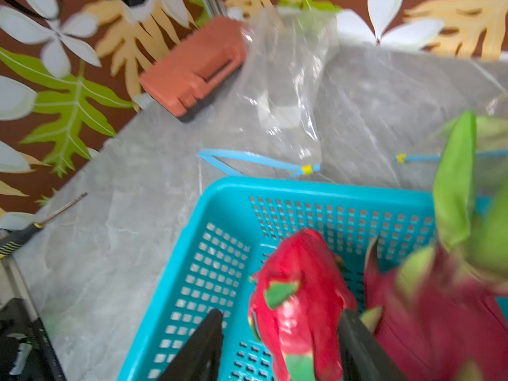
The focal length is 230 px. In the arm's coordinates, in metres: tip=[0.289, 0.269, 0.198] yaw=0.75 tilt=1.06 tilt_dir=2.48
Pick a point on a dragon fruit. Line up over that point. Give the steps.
Dragon fruit: pixel (301, 297)
Where the gripper would land: (307, 332)
Gap right in the picture ≈ -0.003 m
Gap up in the picture ≈ 0.020 m
Picture right, in the arm's axes = (cos(yaw), sin(yaw)) = (cos(0.75), sin(0.75)) = (0.732, 0.682)
Picture up, in the arm's axes = (-sin(yaw), cos(yaw)) = (-0.682, 0.732)
Move = gap right × picture right + gap up × picture up = -0.003 × (0.732, 0.682) + 0.020 × (-0.682, 0.732) = (-0.016, 0.013) m
New position = tip + move = (0.289, 0.269) + (-0.016, 0.013) = (0.273, 0.282) m
Distance to move = √((-0.016)² + 0.013²) = 0.021 m
Lined up before moving (within 0.02 m)? 0.021 ≥ 0.02, so no
